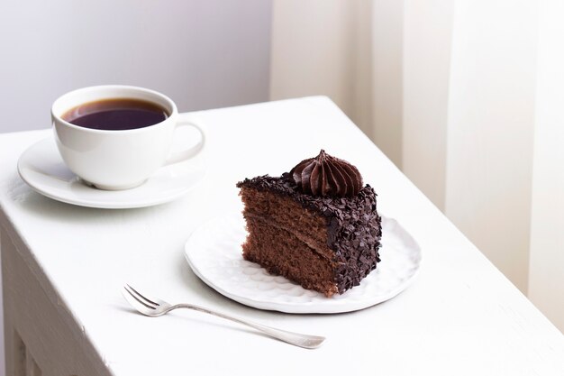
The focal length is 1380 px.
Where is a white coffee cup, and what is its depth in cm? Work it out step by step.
Pixel: (122, 144)
Endpoints: (55, 135), (203, 146)
Span in the image = sqrt((203 - 55)^2 + (146 - 135)^2) = 148 px
Physical span: about 11.4 cm
Distance from the camera = focal length * physical span / span in the image = 1380 * 11.4 / 148 = 106.3 cm
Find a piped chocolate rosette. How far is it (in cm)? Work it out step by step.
Pixel: (327, 177)
Endpoints: (290, 170), (361, 182)
Span in the image = sqrt((361 - 290)^2 + (182 - 170)^2) = 72 px
Physical span: about 5.1 cm
Distance from the camera = focal length * physical span / span in the image = 1380 * 5.1 / 72 = 97.7 cm
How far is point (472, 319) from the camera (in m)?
0.976
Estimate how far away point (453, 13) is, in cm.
133.6
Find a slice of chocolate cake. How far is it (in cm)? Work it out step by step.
Pixel: (313, 224)
Endpoints: (237, 186), (379, 260)
Span in the image = sqrt((379 - 237)^2 + (260 - 186)^2) = 160 px
Physical span: about 11.3 cm
Distance from the camera = focal length * physical span / span in the image = 1380 * 11.3 / 160 = 97.5 cm
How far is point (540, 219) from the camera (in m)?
1.221
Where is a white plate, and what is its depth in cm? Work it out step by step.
Pixel: (284, 293)
Endpoints: (188, 262), (413, 277)
Span in the image = sqrt((413 - 188)^2 + (277 - 262)^2) = 225 px
Physical span: about 16.2 cm
Distance from the camera = focal length * physical span / span in the image = 1380 * 16.2 / 225 = 99.4 cm
